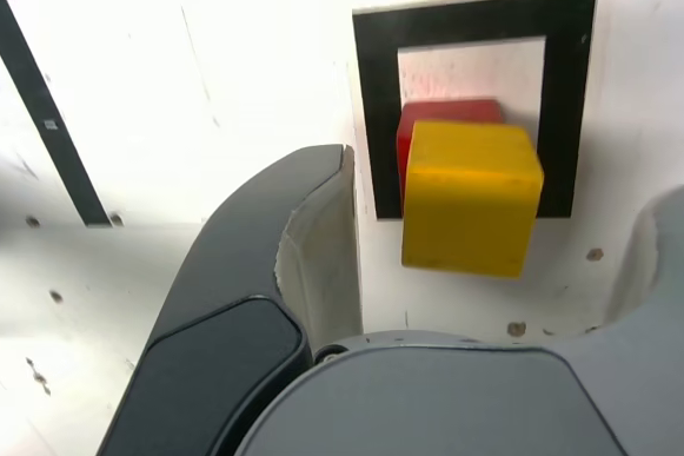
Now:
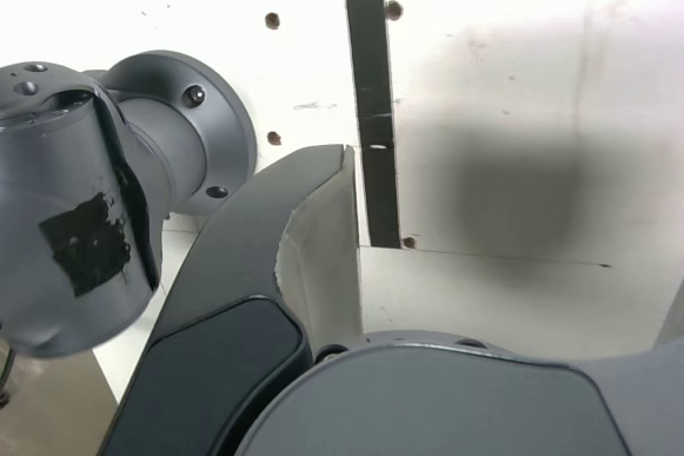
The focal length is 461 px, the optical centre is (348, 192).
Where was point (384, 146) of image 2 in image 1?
[55, 126]
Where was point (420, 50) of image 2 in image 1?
[46, 24]
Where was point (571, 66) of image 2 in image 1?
[177, 29]
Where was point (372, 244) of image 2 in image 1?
[86, 224]
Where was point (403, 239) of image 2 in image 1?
[110, 217]
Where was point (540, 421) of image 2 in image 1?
on the gripper
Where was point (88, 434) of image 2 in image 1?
hidden
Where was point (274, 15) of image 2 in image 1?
out of view
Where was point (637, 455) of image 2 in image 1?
on the gripper
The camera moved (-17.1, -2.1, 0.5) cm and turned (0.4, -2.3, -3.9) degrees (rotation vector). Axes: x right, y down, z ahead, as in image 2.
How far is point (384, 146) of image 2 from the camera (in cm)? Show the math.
In image 1: (55, 126)
Lens distortion: small
Without the rotation = (55, 126) rotated by (-0.4, 2.3, 3.9) degrees = (86, 112)
Disparity in x = 86 − 384 = -298 px
Pixels from centre = 86 − 348 = -262 px
Depth = (focal length × move right − pixels from centre × move ahead) ÷ disparity = (461 × (-17.1) − (-262) × 0.5) ÷ (-298) = (-7883.1 − (-131)) ÷ (-298) = -7752.1 ÷ (-298) = 26.0 cm
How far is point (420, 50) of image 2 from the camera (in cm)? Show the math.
In image 1: (46, 24)
Lens distortion: small
Without the rotation = (46, 24) rotated by (-0.4, 2.3, 3.9) degrees = (84, 13)
Disparity in x = 84 − 420 = -336 px
Pixels from centre = 84 − 348 = -264 px
Depth = (focal length × move right − pixels from centre × move ahead) ÷ disparity = (461 × (-17.1) − (-264) × 0.5) ÷ (-336) = (-7883.1 − (-132)) ÷ (-336) = -7751.1 ÷ (-336) = 23.1 cm
